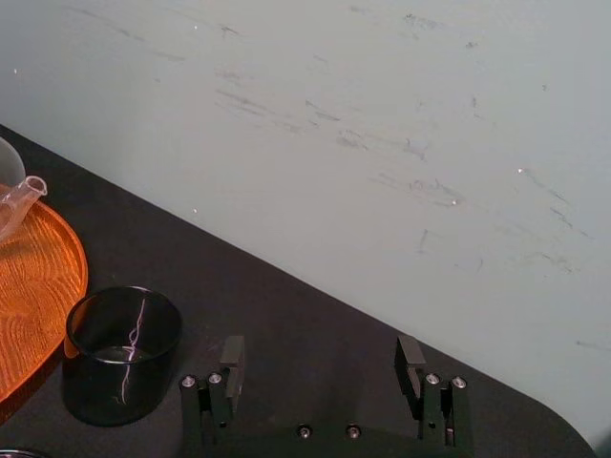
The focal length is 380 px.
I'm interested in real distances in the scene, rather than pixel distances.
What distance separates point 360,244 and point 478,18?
0.23 metres

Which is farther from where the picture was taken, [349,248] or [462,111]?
[349,248]

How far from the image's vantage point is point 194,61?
394 millimetres

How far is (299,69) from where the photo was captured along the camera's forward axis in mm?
366

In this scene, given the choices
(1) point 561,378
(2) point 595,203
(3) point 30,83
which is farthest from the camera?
(3) point 30,83

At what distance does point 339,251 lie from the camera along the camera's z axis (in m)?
0.42

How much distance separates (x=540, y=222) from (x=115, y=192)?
474 millimetres

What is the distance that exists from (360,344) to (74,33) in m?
0.47

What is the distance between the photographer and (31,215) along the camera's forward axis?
0.36m

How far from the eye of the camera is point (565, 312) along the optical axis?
14.87 inches

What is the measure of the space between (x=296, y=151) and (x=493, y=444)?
0.33 m

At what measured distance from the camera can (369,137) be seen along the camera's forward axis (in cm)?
37.0

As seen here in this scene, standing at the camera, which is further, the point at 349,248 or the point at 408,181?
the point at 349,248

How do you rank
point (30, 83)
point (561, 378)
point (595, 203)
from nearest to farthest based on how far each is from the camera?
1. point (595, 203)
2. point (561, 378)
3. point (30, 83)

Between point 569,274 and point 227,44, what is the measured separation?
409 millimetres

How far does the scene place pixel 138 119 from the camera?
1.437 feet

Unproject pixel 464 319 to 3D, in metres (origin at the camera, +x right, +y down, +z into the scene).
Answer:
(0.171, 0.092, 0.409)

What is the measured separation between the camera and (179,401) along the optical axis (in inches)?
10.13

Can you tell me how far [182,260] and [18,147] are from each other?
0.29 metres

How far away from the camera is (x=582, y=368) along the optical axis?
0.39m

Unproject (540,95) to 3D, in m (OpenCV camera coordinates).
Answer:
(0.200, -0.119, 0.319)

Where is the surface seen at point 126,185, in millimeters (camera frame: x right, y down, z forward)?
(-230, -63, 475)

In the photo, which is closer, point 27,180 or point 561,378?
point 27,180
